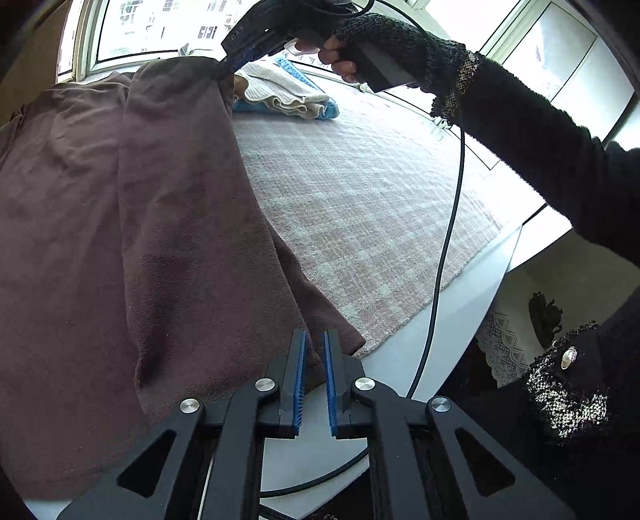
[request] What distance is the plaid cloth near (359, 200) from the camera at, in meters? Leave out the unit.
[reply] 0.291
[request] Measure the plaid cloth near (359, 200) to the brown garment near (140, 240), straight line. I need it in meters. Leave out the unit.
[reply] 0.242
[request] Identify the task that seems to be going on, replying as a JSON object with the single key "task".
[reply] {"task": "handling a brown cloth on a covered table"}
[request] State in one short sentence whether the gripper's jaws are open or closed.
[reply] The gripper's jaws are slightly open, with a narrow gap between them.
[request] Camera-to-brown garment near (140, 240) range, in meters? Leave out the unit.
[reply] 0.132
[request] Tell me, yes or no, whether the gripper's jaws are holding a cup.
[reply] No, there's no cup there.
